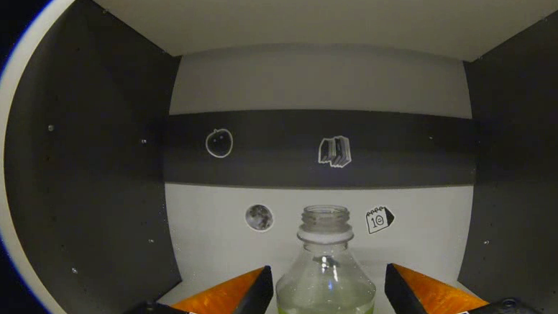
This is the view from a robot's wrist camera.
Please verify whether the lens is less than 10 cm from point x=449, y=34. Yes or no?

no

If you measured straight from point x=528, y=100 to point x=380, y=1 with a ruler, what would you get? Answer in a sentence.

The distance from point x=528, y=100 to point x=380, y=1 is 22.6 cm.

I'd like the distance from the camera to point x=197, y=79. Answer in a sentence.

Seen from the camera, point x=197, y=79 lies at a depth of 35.1 cm.

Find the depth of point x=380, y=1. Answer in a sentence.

From the viewpoint of this photo, point x=380, y=1 is 18.9 cm away.

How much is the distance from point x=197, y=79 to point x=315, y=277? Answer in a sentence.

Measured point to point, point x=197, y=79 and point x=315, y=277 are 36.1 cm apart.

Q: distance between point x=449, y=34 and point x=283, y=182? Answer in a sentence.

The segment joining point x=449, y=34 and point x=283, y=182 has a length of 34.0 cm.

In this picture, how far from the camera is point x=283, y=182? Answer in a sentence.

The distance between the lens and point x=283, y=182 is 32.4 cm.

